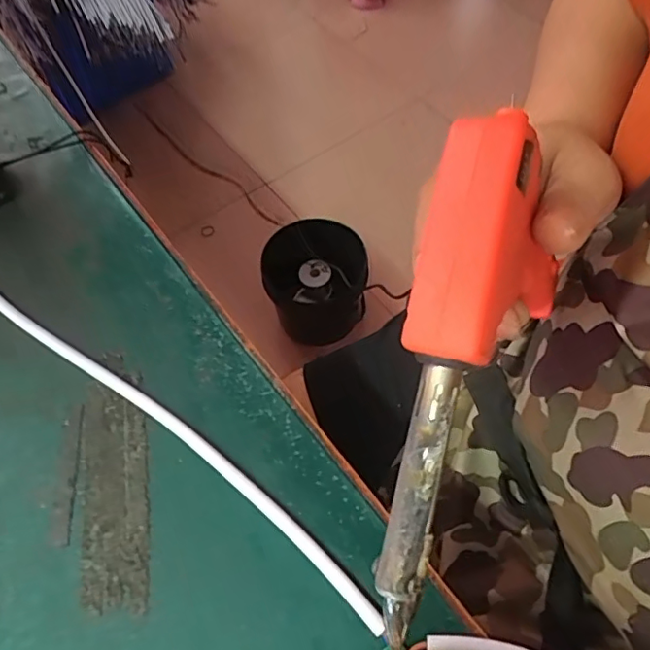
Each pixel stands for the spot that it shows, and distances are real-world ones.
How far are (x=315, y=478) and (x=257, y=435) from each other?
1.31 inches

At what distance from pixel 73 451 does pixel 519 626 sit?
277 millimetres

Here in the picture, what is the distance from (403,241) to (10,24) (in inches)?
43.12

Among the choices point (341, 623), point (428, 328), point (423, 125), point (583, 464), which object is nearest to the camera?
point (428, 328)

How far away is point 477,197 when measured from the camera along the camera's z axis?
0.180m

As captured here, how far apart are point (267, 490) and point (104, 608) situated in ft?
0.258

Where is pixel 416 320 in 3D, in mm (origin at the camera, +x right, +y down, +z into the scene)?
(30, -1, 184)

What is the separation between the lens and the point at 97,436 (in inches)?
10.25

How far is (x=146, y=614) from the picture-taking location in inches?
8.63

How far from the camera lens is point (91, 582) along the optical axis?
8.93 inches

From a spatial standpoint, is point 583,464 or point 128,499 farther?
point 583,464

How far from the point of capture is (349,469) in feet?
0.811

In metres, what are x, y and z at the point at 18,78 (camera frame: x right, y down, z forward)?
(-0.214, -0.172, 0.399)

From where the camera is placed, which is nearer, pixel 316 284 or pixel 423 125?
pixel 316 284

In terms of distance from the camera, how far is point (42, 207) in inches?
13.46

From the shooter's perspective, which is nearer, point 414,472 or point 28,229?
point 414,472

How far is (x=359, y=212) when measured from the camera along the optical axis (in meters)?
1.549

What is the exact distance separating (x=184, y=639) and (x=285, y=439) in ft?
0.290

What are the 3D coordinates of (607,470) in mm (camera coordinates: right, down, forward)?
(135, 70, 265)

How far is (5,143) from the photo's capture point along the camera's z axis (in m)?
0.369

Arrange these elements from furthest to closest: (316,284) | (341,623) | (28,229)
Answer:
(316,284) → (28,229) → (341,623)

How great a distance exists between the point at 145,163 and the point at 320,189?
1.524 feet

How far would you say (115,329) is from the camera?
0.293m
